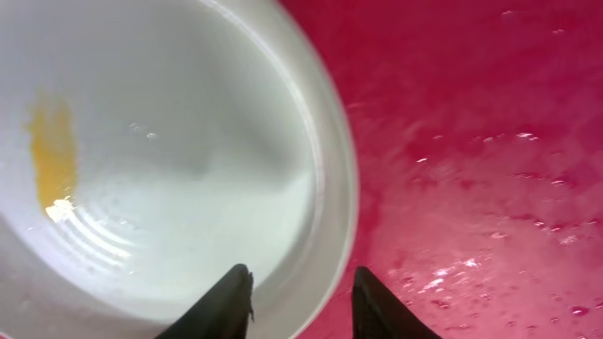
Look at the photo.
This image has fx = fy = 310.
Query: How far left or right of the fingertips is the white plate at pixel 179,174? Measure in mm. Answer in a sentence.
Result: I need to move sideways to line up with the white plate at pixel 179,174, and the move is 51 millimeters left.
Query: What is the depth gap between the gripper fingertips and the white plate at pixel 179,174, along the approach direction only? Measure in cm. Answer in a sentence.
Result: In the pointing direction, the distance still to close between the jaws and the white plate at pixel 179,174 is 4.5 centimeters.
